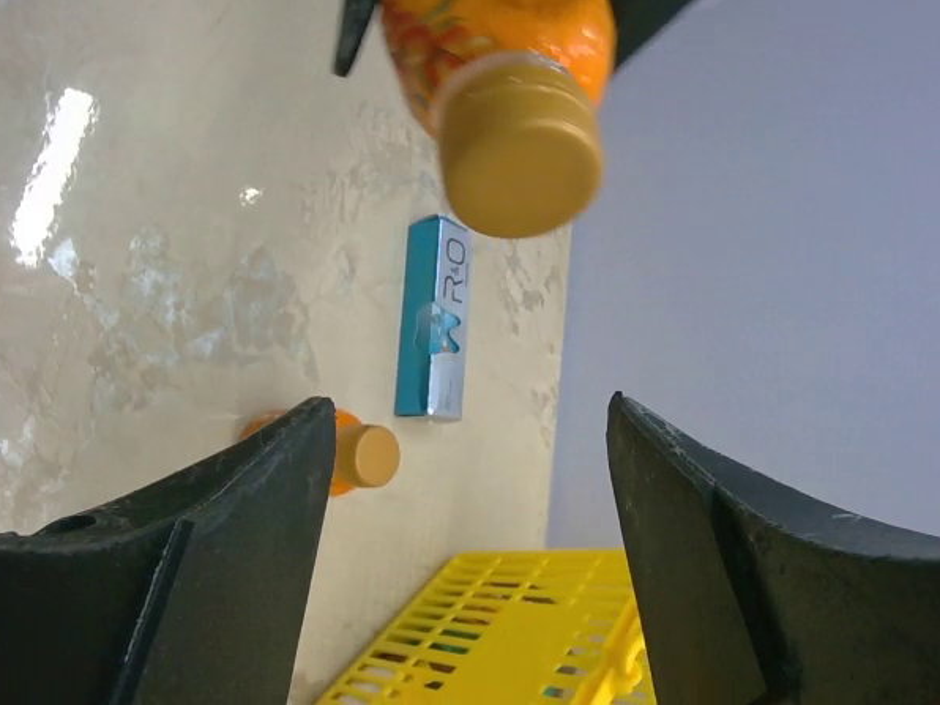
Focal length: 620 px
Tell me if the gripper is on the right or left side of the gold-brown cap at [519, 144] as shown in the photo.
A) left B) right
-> A) left
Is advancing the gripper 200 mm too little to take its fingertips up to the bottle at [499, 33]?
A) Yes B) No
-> B) No
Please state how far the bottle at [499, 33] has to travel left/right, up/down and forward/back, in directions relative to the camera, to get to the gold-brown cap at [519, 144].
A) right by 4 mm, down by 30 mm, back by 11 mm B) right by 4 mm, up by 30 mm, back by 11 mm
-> A) right by 4 mm, down by 30 mm, back by 11 mm
